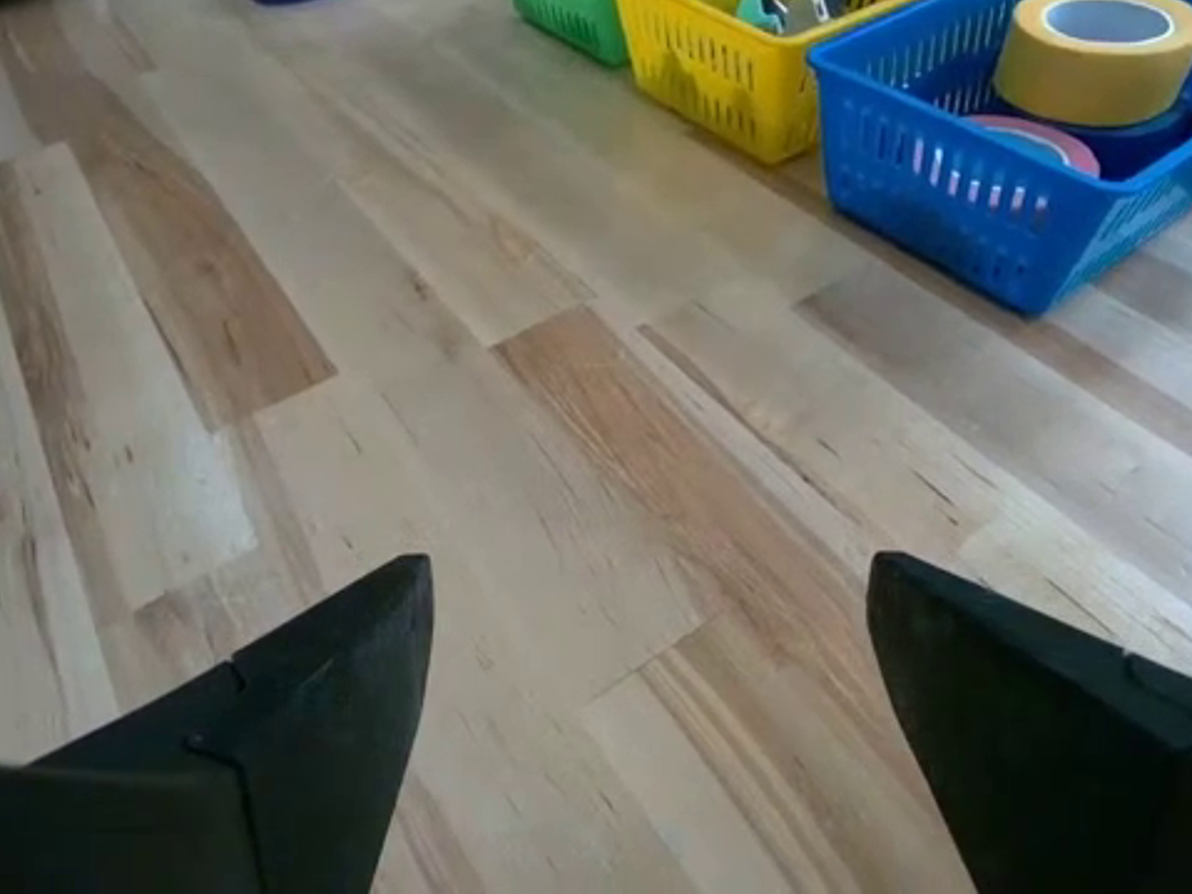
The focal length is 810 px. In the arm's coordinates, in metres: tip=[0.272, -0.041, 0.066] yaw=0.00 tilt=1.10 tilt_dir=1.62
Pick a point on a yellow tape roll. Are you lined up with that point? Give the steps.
Yellow tape roll: at (1101, 51)
Going straight down, the gripper lands at: (678, 789)
Error right in the picture ≈ 0.157 m
Error up in the picture ≈ 0.213 m
Picture right, in the arm's axes = (cos(yaw), sin(yaw)) = (cos(0.00), sin(0.00)) = (1.000, 0.000)
Picture up, in the arm's axes = (-sin(yaw), cos(yaw)) = (0.000, 1.000)
Move = error right × picture right + error up × picture up = 0.157 × (1.000, 0.000) + 0.213 × (0.000, 1.000) = (0.157, 0.213) m
New position = tip + move = (0.272, -0.041) + (0.157, 0.213) = (0.429, 0.172) m
Distance to move = √(0.157² + 0.213²) = 0.265 m
Lined up (within 0.02 m)? 0.265 ≥ 0.02, so no
